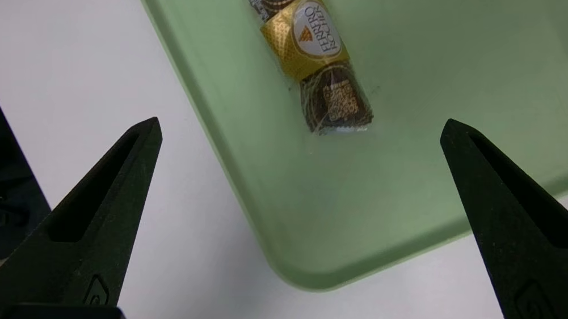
Question: To pick up the gold label at x=299, y=32, how wide is it across?
1) 7.7cm
2) 31.6cm
3) 3.8cm
4) 15.6cm
Answer: 3)

